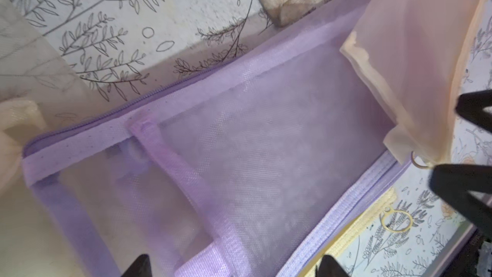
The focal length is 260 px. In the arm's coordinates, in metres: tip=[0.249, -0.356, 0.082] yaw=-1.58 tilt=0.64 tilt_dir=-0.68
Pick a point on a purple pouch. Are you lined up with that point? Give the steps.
Purple pouch: pixel (225, 173)
Going straight down, the gripper lands at: (205, 225)
Gap right in the image: about 0.020 m
Gap up in the image: about 0.019 m
Image right, in the arm's axes = (cos(yaw), sin(yaw)) = (cos(-1.58), sin(-1.58)) = (-0.009, -1.000)
Image up, in the arm's axes = (-sin(yaw), cos(yaw)) = (1.000, -0.009)
Move = gap right * image right + gap up * image up = 0.020 * (-0.009, -1.000) + 0.019 * (1.000, -0.009) = (0.019, -0.020) m
New position = tip + move = (0.249, -0.356) + (0.019, -0.020) = (0.268, -0.376) m
Length of the move = sqrt(0.019^2 + (-0.020)^2) = 0.028 m
Lined up (within 0.02 m)? 0.028 >= 0.02, so no
